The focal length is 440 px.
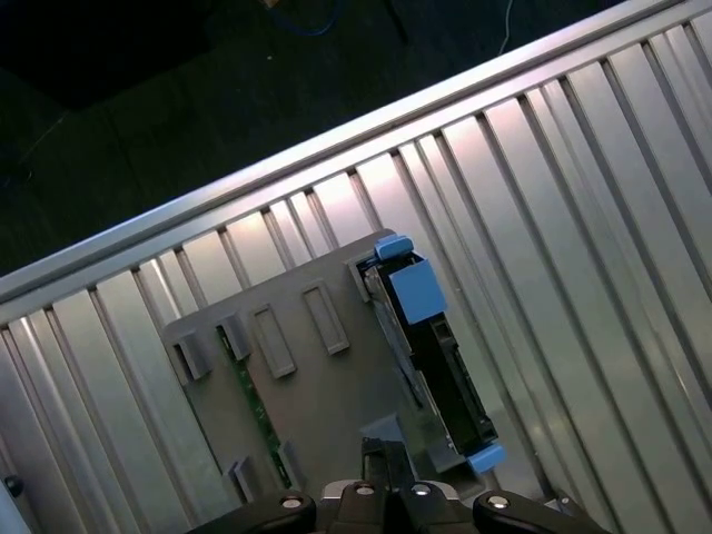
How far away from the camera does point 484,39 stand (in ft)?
3.93

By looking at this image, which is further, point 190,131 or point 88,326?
point 190,131

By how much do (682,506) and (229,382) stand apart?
393mm

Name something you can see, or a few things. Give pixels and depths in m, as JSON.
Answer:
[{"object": "disk", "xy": [427, 345], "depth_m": 0.214}]

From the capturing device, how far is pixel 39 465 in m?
0.36

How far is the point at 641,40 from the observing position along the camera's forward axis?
0.38m

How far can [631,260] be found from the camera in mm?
371

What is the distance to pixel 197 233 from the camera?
36.5 cm

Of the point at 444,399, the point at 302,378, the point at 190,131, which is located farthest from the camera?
the point at 190,131

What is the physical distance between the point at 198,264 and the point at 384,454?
269 millimetres

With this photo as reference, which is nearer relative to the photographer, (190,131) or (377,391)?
(377,391)

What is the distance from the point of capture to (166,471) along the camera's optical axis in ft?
1.18

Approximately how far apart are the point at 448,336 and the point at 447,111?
0.760 feet

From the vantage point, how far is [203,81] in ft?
3.86

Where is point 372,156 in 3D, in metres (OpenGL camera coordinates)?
(0.013, 0.098, -0.370)

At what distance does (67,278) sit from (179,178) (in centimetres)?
87.5

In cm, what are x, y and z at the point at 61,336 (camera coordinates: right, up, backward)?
(-24.5, -5.3, -36.2)

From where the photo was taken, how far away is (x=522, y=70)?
1.231 ft
